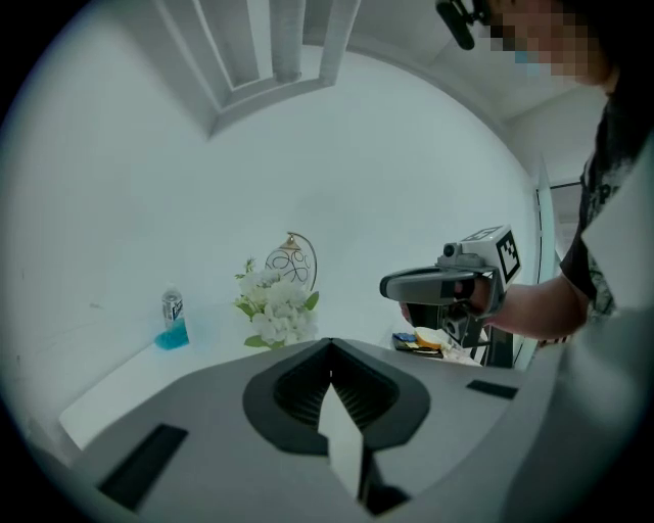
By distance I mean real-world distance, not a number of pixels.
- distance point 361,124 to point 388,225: 49.1 cm
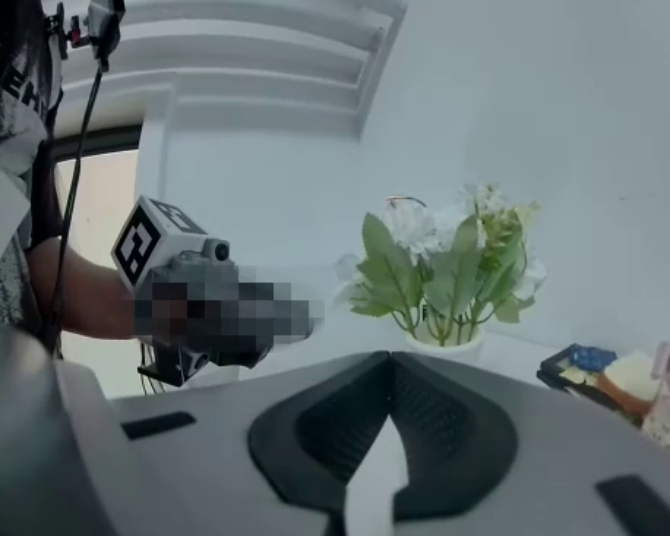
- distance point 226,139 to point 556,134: 115.1 cm
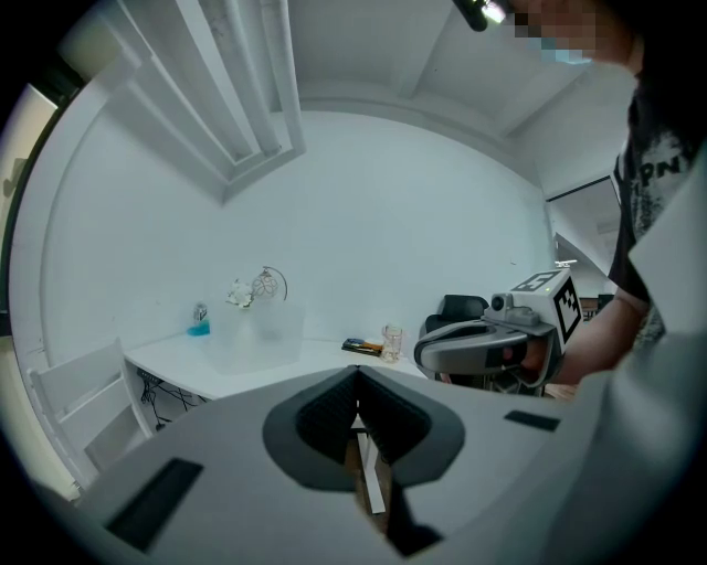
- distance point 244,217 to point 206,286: 50.6 cm
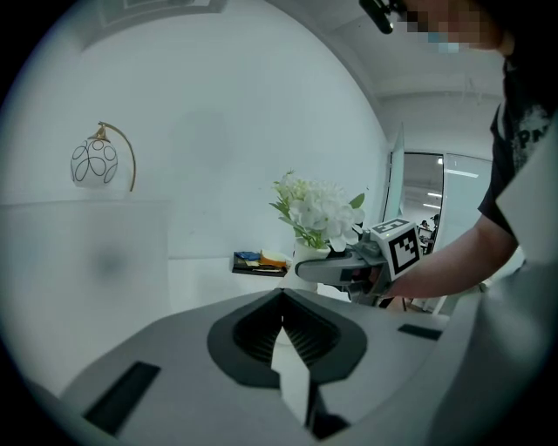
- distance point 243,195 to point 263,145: 23.1 cm
